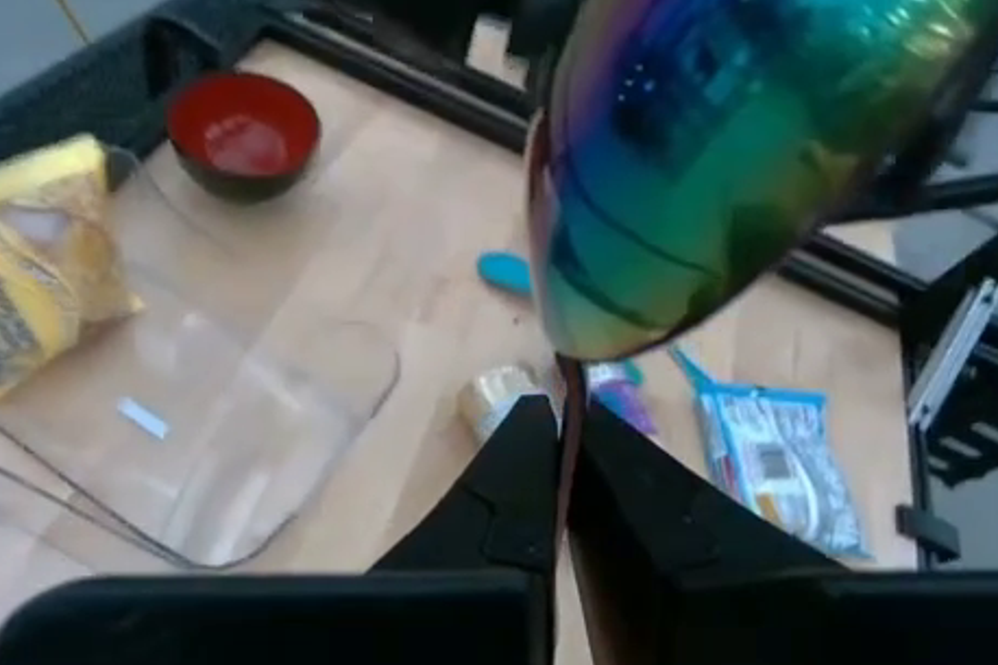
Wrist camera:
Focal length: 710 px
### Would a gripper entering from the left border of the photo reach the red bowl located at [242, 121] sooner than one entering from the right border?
yes

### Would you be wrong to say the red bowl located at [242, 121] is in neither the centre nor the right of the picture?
no

